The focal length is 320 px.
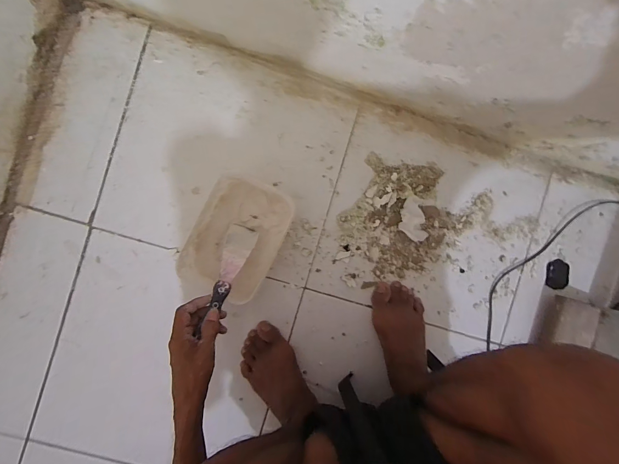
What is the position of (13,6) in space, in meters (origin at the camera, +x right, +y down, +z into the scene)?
(-0.456, -0.347, 0.485)

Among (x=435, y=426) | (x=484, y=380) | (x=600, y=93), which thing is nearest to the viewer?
(x=484, y=380)

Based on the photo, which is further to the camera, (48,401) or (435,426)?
(48,401)

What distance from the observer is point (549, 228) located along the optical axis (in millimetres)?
614

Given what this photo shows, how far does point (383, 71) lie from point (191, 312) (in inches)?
18.56

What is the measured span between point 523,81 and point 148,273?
26.36 inches

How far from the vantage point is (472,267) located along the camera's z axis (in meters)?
0.608

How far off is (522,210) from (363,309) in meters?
0.363

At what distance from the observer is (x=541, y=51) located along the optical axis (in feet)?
1.188

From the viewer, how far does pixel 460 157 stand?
23.68 inches

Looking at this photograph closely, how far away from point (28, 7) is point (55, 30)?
0.045 metres

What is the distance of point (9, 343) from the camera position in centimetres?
57.7

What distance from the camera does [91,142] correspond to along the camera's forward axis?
22.14 inches

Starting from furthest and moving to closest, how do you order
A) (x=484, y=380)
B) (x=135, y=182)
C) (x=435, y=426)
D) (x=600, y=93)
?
(x=135, y=182)
(x=600, y=93)
(x=435, y=426)
(x=484, y=380)

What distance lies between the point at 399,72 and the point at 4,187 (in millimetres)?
703

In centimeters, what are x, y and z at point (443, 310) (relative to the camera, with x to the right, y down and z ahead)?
(25.9, 15.3, 61.0)

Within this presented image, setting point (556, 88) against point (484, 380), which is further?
point (556, 88)

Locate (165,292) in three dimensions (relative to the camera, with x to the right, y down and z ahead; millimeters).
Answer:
(-274, 115, 600)

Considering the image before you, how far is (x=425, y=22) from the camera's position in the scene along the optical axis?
14.82 inches

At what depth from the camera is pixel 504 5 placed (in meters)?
0.320

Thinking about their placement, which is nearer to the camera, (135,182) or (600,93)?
(600,93)

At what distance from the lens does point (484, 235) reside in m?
0.608

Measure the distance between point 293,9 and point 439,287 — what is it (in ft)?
1.709
